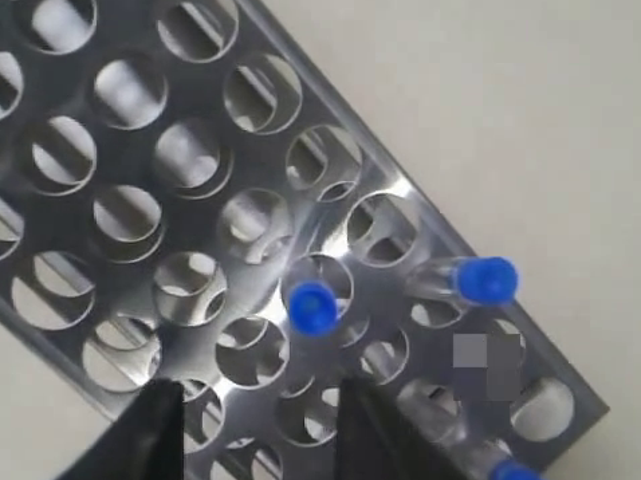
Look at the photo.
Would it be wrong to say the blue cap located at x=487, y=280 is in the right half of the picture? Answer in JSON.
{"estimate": "no"}
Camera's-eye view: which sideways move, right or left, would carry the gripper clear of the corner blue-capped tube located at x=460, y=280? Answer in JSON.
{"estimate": "left"}
